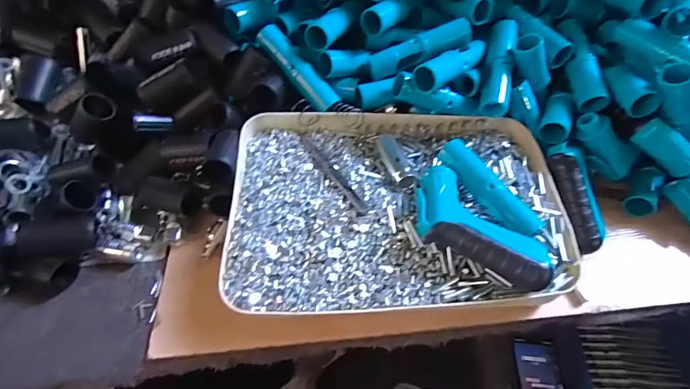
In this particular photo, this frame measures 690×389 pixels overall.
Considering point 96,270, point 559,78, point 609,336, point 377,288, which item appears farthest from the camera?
point 609,336

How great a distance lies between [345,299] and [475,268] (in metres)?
0.121

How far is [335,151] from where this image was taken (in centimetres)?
43.1

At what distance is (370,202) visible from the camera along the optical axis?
373 mm

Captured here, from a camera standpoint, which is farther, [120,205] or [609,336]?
[609,336]

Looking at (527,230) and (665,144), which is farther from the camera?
(665,144)

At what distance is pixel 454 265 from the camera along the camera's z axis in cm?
34.2

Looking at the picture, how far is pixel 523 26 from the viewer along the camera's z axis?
0.448 meters

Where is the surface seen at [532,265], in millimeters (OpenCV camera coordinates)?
(151, 58, 306)

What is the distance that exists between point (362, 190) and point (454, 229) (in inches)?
4.09

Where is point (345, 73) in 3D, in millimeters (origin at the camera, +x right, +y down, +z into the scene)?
(1, -140, 438)

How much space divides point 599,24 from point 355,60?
309mm

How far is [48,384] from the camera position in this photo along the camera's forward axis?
338 mm

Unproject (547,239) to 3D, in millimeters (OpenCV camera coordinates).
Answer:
(194, 43, 364)

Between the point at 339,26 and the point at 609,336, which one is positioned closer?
the point at 339,26

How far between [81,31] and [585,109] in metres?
0.605

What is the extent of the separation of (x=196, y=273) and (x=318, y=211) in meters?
0.141

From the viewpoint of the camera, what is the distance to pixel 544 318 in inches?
14.23

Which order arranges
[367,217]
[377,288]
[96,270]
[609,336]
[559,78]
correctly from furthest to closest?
[609,336] > [559,78] > [96,270] > [367,217] > [377,288]

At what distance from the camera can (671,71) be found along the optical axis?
366mm

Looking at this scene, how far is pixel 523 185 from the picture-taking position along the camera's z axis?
40.0cm

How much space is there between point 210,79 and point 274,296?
0.270m

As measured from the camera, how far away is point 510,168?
1.357 ft
